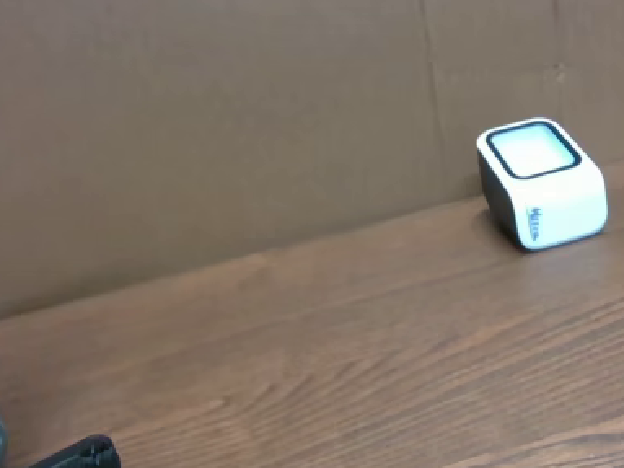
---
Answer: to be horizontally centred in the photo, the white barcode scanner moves left.
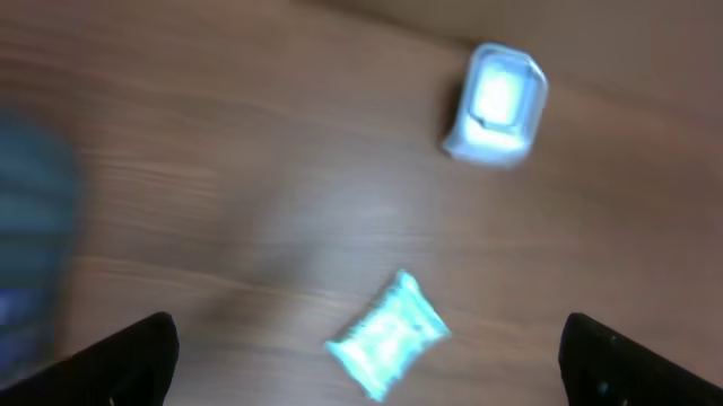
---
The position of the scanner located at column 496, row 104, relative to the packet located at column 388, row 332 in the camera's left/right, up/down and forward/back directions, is 0.133 m to the right, 0.275 m up and 0.013 m forward.
